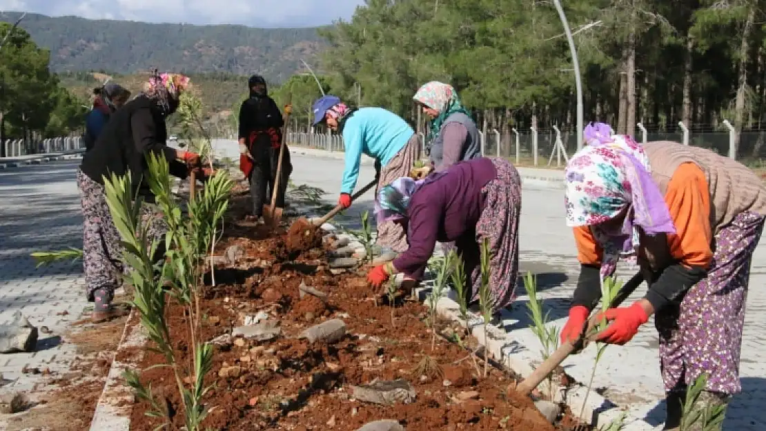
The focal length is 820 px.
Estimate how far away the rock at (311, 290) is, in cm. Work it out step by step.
Edge pixels: (298, 285), (327, 300)
Actual span ≈ 21.6 cm
Span in pixels = √((327 - 298)² + (300 - 285)²) = 33 px
Distance = focal length × actual span / span in pixels = 820 × 21.6 / 33 = 536.7 cm
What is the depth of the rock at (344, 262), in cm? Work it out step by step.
Edge pixels: (328, 262), (360, 262)
Actual span ≈ 27.1 cm
Span in pixels = 360 - 328 = 32 px
Distance = focal length × actual span / span in pixels = 820 × 27.1 / 32 = 694.4 cm
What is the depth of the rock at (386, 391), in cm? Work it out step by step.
Edge pixels: (349, 393), (415, 391)
Actual span ≈ 28.9 cm
Span in pixels = √((415 - 349)² + (393 - 391)²) = 66 px
Distance = focal length × actual span / span in pixels = 820 × 28.9 / 66 = 359.1 cm
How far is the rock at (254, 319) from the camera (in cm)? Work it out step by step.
Edge pixels: (243, 322), (268, 314)
Actual span ≈ 16.2 cm
Span in pixels = √((268 - 243)² + (322 - 314)²) = 26 px
Distance = focal length × actual span / span in pixels = 820 × 16.2 / 26 = 510.9 cm
